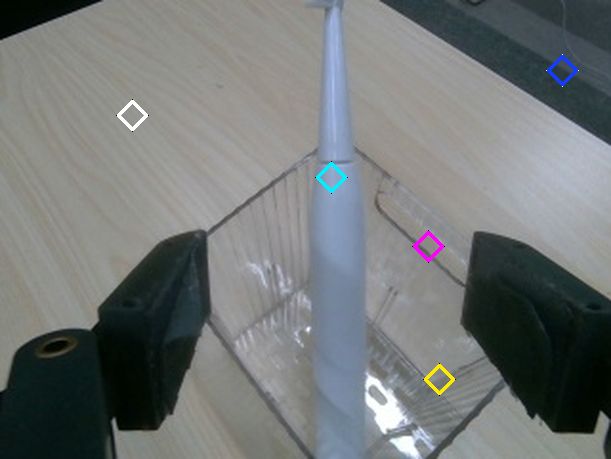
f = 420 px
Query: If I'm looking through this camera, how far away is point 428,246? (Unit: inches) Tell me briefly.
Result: From the lens, point 428,246 is about 6.8 inches away.
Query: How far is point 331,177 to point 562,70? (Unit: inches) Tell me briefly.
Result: The straight-line distance between point 331,177 and point 562,70 is 53.4 inches.
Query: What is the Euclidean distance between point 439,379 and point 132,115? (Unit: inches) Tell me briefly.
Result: From point 439,379 to point 132,115 it is 12.0 inches.
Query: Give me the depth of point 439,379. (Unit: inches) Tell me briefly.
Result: Along the camera's viewing axis, point 439,379 is 9.1 inches out.
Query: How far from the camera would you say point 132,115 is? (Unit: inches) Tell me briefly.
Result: Point 132,115 has a depth from the camera of 13.5 inches.
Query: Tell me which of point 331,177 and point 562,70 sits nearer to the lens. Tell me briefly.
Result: Of point 331,177 and point 562,70, the lower depth value goes to point 331,177.
